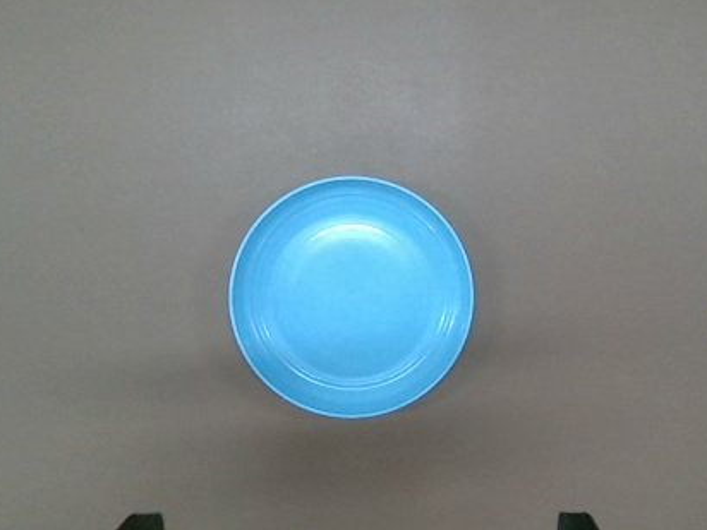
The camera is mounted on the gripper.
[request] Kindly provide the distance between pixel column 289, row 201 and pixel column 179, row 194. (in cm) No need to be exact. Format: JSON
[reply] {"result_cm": 9}
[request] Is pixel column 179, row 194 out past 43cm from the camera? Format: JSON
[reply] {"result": true}
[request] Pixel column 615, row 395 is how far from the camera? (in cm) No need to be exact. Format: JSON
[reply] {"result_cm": 57}
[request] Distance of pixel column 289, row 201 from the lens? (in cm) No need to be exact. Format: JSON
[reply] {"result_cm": 54}
